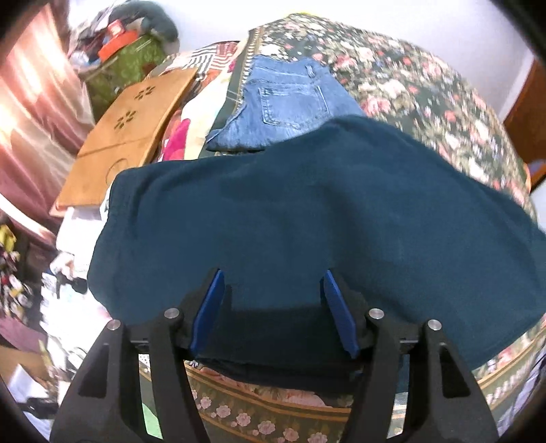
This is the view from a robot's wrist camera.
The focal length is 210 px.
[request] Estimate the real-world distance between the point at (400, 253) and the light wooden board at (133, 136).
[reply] 21.3 inches
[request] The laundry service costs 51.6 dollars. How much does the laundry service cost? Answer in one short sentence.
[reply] The laundry service costs 51.6 dollars.
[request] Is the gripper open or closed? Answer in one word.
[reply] Open
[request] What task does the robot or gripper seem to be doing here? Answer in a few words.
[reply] Handling or folding laundry
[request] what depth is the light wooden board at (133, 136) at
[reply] 15.2 inches
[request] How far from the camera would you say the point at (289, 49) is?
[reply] 16.7 inches
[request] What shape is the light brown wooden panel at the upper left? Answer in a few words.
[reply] A flat rectangle
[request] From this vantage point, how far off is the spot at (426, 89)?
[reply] 10.7 inches
